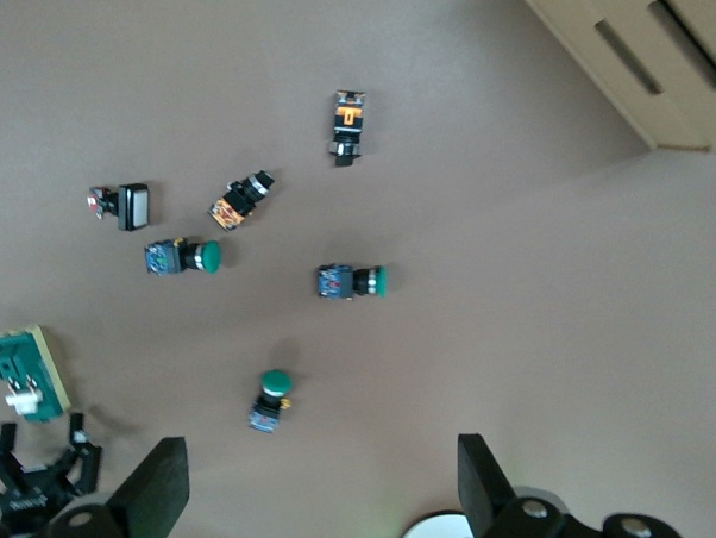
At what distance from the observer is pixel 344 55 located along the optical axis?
19.09 inches

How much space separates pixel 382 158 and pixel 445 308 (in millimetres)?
199

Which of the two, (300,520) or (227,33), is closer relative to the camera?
(227,33)

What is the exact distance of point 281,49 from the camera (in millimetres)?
483

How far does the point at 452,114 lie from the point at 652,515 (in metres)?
0.65

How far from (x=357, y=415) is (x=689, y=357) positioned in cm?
44.2

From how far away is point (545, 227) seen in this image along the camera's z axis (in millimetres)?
544

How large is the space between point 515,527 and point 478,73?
1.585ft

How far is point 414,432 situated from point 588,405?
237 millimetres

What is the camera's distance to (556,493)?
2.177 feet

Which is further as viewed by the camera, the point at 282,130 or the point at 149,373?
the point at 149,373

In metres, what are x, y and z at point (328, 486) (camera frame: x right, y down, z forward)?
(-0.042, 0.313, 0.656)

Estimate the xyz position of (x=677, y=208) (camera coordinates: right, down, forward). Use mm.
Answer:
(373, -70, 538)

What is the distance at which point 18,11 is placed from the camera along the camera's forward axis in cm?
47.0

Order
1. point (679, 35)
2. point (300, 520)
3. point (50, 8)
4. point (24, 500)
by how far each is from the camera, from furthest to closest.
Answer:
point (300, 520), point (24, 500), point (50, 8), point (679, 35)

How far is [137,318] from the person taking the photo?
57.5 cm

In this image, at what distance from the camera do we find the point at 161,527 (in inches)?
5.02

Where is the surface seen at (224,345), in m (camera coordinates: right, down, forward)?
(-0.172, 0.098, 0.587)

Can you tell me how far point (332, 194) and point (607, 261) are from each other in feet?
1.12

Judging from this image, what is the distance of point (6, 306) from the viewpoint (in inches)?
22.33

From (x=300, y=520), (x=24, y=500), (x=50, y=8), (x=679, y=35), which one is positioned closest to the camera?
(x=679, y=35)

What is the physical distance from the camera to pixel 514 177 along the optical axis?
1.725 ft

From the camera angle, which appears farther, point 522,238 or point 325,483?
point 325,483
